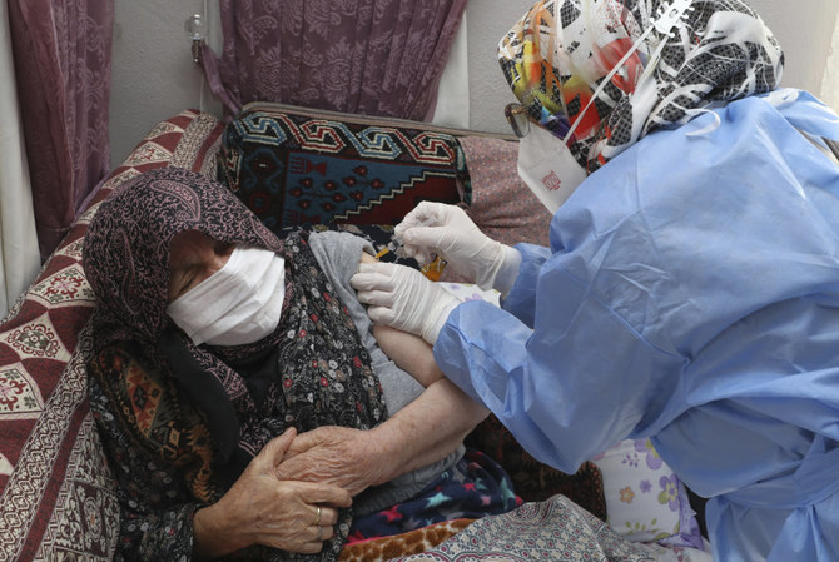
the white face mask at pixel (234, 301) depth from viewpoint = 1.49 m.
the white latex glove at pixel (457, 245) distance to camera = 1.62 m.
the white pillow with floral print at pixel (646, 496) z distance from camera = 1.74 m.
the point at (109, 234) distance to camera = 1.45 m.
